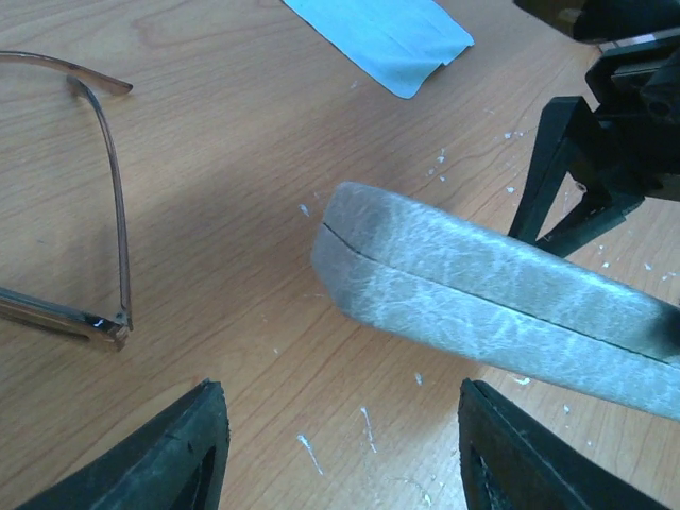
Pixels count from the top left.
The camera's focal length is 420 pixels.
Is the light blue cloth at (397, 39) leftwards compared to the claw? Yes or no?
no
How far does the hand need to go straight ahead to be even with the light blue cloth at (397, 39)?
Estimated 30.2 cm.
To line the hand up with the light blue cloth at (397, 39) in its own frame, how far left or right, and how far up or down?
It's 4.4 cm to the right and 9.1 cm up.
